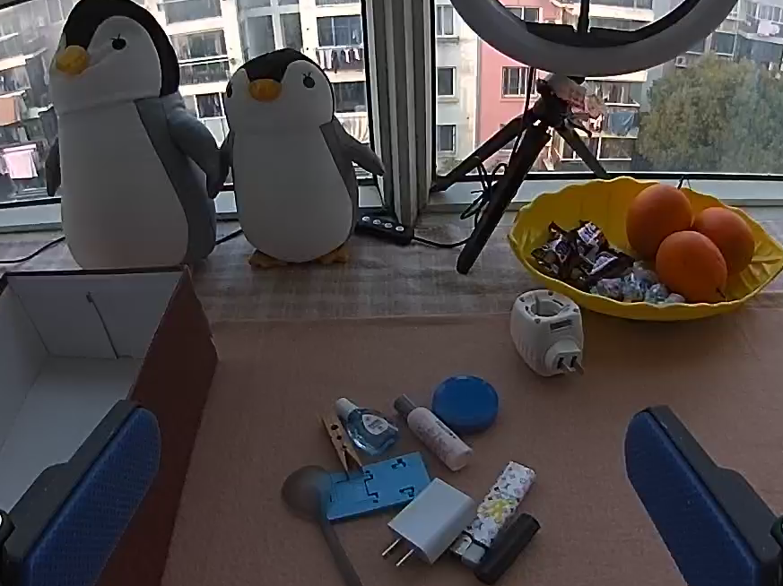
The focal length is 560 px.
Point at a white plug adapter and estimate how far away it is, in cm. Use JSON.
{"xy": [549, 333], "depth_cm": 41.5}
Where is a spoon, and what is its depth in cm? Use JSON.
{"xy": [351, 575], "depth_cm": 30.3}
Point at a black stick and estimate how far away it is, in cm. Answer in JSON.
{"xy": [505, 548], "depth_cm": 30.1}
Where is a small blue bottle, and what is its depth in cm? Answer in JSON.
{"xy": [369, 426], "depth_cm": 38.6}
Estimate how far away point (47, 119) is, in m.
0.615
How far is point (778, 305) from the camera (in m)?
0.475
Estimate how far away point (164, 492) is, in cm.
32.3
